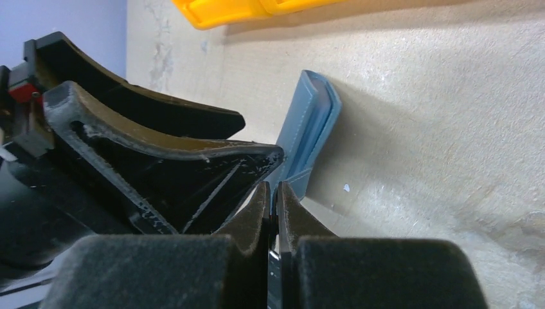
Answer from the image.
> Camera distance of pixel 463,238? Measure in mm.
155
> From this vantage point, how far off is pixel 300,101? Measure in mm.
183
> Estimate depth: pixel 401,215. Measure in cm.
18.1
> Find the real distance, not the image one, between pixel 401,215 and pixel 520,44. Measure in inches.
4.3
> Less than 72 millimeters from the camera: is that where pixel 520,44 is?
No
